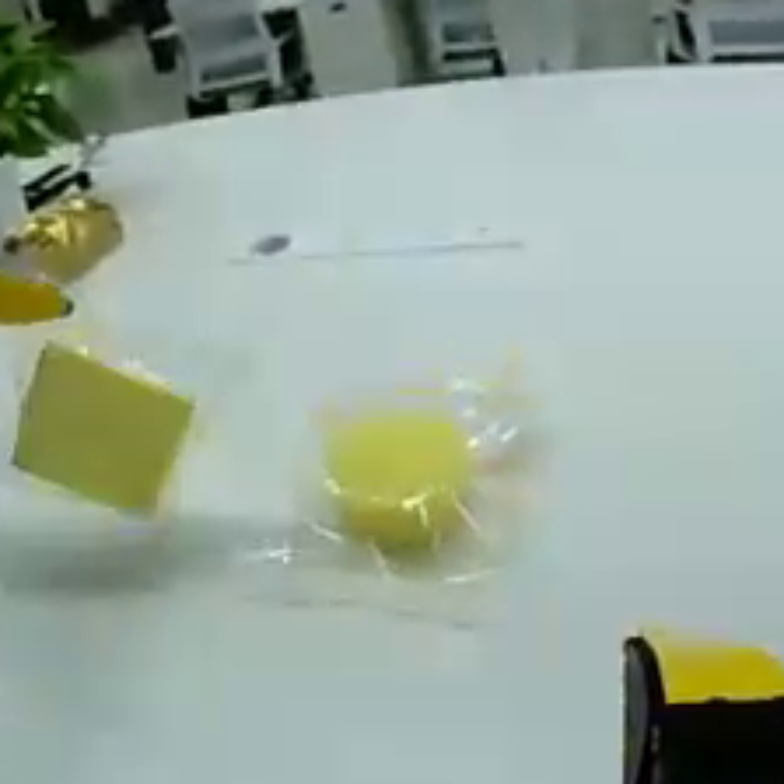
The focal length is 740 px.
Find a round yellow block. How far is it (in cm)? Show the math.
Location: (397, 463)
Endpoints: (330, 481), (470, 481)
Size in the image = 470 - 330 = 140 px
Physical size ≈ 7.2 cm
Depth = focal length · physical size / size in the image = 740 · 7.2 / 140 = 38.1 cm
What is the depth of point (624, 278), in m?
0.537
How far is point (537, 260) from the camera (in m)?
0.594
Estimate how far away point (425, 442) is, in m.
0.378
